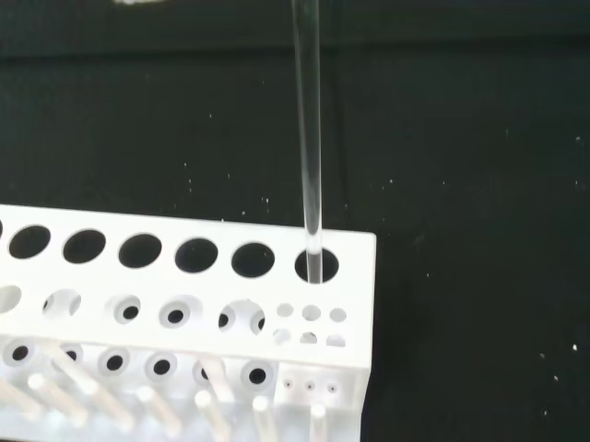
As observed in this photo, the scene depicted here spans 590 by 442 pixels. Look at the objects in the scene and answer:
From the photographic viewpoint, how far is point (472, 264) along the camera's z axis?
1.223 ft

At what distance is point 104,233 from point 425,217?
0.706 ft

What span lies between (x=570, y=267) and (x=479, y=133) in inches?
4.86

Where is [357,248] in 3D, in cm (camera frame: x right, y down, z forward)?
(3.0, 1.3, 27.9)

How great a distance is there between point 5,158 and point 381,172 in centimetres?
28.6

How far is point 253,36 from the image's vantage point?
0.504m

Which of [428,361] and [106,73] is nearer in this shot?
[428,361]

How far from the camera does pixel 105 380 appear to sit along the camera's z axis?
1.083ft

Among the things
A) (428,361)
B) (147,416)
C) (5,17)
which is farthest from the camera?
(5,17)

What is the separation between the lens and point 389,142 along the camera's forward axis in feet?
1.419

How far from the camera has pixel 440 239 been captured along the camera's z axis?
38.3 centimetres

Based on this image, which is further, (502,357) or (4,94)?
(4,94)

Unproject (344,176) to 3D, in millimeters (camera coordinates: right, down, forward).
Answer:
(35, -34, 416)

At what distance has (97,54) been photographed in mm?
496

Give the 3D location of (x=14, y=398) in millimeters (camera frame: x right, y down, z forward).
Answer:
(-150, 94, 301)

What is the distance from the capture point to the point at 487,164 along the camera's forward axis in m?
0.418

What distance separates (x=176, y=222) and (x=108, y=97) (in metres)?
0.225

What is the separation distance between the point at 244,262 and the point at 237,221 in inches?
1.66

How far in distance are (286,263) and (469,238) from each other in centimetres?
16.4

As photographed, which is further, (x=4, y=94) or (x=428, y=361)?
(x=4, y=94)

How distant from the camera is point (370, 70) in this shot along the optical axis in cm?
47.6

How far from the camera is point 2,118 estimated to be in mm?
458

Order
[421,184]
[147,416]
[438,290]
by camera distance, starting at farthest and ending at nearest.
1. [421,184]
2. [438,290]
3. [147,416]
